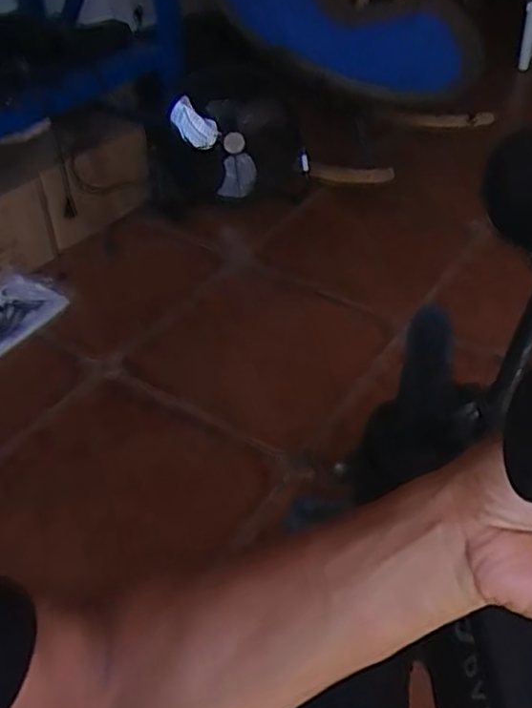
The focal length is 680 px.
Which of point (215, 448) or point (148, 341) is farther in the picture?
point (148, 341)

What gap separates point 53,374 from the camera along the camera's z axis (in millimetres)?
1463

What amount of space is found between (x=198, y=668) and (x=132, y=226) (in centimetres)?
154.1

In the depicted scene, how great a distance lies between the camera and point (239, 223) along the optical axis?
1.856 meters

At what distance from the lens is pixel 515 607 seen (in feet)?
0.873

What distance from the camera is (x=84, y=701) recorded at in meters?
0.320

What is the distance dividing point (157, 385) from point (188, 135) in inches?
25.72

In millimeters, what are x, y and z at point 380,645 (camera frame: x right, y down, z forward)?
(50, 126, 298)

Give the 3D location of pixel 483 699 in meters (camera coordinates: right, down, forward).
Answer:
(0.184, 0.291, 0.574)

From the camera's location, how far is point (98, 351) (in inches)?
59.00

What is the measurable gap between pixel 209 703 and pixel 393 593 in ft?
0.326

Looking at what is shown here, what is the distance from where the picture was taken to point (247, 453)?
4.180ft

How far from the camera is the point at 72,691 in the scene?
31.7 cm

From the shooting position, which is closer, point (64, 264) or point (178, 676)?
point (178, 676)

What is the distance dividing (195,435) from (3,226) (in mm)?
667

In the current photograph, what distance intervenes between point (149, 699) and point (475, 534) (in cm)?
16.8

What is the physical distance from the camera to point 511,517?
0.266m

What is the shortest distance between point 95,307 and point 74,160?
1.247 ft

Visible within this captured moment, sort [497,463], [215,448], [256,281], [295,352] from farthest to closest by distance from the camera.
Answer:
1. [256,281]
2. [295,352]
3. [215,448]
4. [497,463]

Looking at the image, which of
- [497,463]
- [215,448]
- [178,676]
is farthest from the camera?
[215,448]

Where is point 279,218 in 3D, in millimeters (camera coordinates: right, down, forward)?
(38, -380, 1865)

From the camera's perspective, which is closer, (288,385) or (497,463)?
(497,463)

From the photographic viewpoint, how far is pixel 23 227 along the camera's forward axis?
1569 mm
